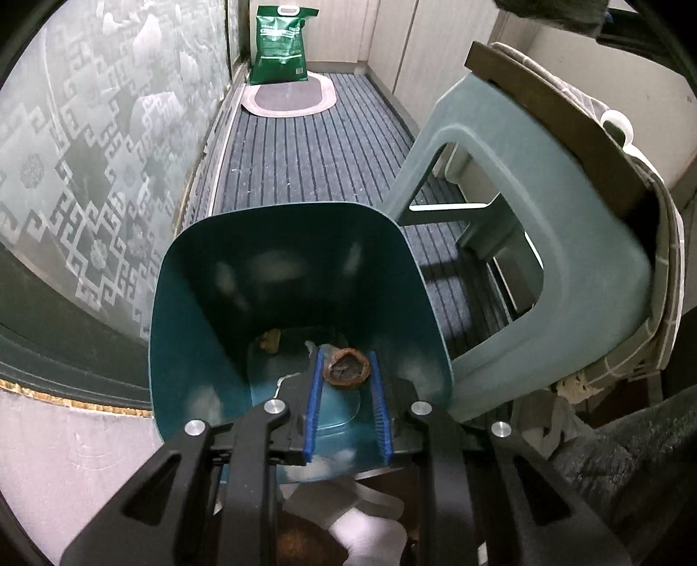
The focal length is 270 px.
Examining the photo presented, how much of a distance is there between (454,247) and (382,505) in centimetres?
57.7

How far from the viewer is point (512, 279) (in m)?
0.55

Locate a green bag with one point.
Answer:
[281,46]

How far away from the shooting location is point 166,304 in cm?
19.3

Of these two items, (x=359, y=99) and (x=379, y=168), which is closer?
(x=379, y=168)

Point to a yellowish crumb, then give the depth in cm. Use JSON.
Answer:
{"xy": [270, 340], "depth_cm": 44.3}

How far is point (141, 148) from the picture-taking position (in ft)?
0.77

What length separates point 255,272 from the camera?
0.30m

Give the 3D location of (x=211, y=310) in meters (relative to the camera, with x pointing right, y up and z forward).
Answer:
(-0.161, -0.027, 0.292)

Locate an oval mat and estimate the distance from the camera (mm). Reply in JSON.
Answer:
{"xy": [290, 94], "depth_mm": 876}

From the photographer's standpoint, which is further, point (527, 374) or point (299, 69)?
point (299, 69)

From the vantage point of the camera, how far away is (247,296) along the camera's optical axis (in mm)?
330

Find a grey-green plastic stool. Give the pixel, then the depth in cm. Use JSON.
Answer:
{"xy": [545, 227], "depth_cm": 13.3}

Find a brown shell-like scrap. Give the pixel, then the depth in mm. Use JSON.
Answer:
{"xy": [347, 367], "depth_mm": 121}

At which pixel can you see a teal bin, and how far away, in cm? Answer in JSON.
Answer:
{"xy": [288, 279], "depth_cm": 32.6}

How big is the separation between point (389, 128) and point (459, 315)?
0.69 meters

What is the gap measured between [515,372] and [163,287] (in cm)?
29.6

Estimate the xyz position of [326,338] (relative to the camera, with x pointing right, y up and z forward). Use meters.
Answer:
(-0.032, -0.086, 0.453)

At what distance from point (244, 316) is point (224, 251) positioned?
5.45 inches

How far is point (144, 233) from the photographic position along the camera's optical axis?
0.881 feet

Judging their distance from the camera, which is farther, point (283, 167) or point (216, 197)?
point (283, 167)

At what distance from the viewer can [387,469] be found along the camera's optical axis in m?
0.38

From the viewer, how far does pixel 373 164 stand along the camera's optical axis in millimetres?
706
